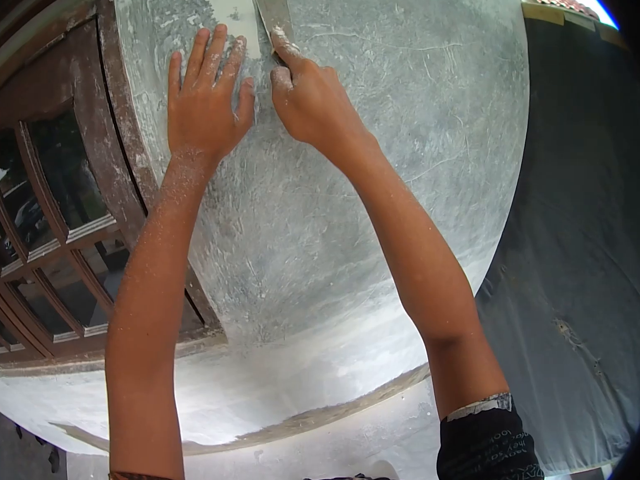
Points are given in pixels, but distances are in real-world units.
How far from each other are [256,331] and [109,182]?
0.402 metres

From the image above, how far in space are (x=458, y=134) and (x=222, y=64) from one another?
1.443 feet

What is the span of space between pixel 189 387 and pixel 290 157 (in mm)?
628

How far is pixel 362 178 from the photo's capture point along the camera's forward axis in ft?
0.692

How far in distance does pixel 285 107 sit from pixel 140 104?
0.607 ft

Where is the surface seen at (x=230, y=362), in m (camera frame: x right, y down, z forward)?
(-0.208, 0.293, 0.527)

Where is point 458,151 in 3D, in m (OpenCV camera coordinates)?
(0.293, -0.183, 0.451)

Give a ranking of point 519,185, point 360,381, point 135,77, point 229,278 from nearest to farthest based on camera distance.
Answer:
point 135,77, point 229,278, point 519,185, point 360,381

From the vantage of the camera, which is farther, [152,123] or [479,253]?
[479,253]

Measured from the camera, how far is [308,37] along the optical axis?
250 millimetres

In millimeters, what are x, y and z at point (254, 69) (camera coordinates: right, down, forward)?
(-73, -208, 250)

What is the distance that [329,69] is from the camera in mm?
212

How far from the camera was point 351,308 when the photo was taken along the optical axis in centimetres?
57.3

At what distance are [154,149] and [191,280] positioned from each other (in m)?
0.247

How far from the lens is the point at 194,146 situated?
23.8 centimetres

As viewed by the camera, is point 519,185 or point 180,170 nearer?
point 180,170

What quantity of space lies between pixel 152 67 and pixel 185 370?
600mm

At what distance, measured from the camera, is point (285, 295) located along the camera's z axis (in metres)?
0.471

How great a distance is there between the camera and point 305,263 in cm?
44.5

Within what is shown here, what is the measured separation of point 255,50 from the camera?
238mm

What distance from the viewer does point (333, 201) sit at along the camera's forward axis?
400mm

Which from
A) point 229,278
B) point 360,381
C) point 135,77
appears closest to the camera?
point 135,77

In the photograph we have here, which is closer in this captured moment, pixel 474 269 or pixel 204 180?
pixel 204 180
